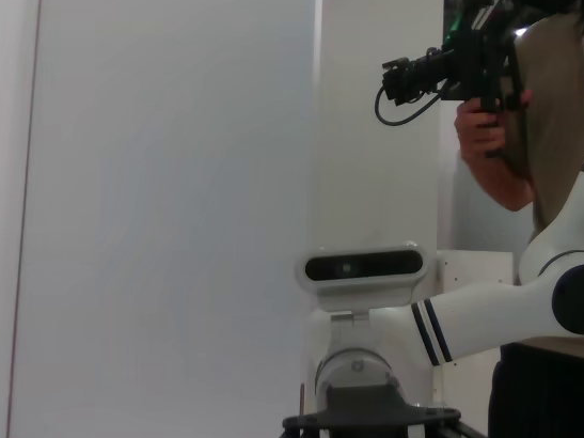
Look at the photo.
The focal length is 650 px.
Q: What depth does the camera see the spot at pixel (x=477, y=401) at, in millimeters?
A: 1968 millimeters.
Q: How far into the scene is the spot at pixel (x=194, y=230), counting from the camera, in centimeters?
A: 86.5 centimeters.
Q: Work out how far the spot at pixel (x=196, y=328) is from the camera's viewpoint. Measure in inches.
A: 33.5 inches.
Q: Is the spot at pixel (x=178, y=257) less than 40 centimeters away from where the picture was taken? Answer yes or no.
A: No.
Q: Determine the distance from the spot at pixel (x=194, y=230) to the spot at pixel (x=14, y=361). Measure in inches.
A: 11.1 inches.
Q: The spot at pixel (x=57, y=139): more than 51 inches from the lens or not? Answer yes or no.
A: No.
